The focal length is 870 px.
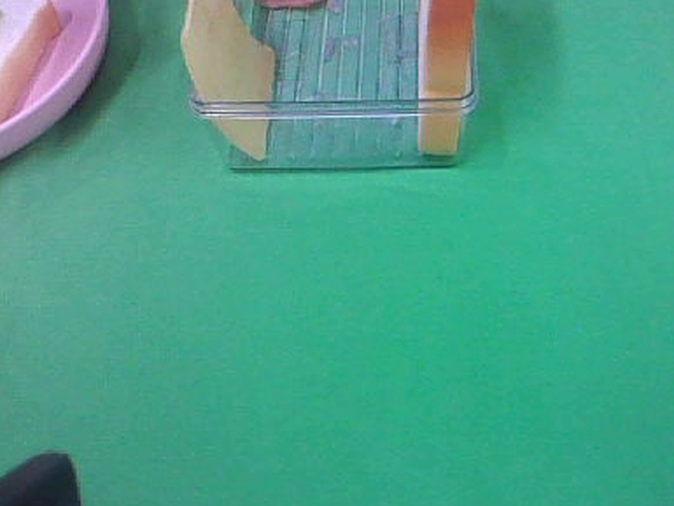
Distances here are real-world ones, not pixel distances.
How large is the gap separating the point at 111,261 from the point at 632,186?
244 mm

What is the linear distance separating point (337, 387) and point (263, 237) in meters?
0.086

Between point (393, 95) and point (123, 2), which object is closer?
point (393, 95)

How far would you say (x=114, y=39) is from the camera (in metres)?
0.496

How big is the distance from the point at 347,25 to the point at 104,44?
131 millimetres

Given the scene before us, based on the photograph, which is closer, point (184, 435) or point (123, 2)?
point (184, 435)

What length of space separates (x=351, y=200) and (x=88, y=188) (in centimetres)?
12.7

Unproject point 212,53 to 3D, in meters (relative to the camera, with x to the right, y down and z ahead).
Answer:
(-0.056, -0.091, 0.410)

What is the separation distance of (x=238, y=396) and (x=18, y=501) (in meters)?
0.260

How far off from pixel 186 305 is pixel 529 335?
0.150 meters

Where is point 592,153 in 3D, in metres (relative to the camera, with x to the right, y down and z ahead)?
(0.124, -0.049, 0.419)

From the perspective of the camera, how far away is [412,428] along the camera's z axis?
0.346 m

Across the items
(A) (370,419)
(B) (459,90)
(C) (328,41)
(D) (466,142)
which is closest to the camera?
(A) (370,419)

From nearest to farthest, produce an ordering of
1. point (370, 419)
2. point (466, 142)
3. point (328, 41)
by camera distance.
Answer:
point (370, 419) → point (466, 142) → point (328, 41)

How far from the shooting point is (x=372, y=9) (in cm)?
50.4

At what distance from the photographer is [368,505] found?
32.9 centimetres

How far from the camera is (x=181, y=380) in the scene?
369mm

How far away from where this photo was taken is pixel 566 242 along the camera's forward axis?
0.390m

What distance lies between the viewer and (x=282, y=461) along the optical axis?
0.343 meters

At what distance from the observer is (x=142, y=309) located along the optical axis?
39.2cm

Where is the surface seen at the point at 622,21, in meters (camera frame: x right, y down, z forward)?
(0.155, -0.125, 0.469)

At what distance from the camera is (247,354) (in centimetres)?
37.3

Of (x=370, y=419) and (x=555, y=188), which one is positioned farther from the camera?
(x=555, y=188)
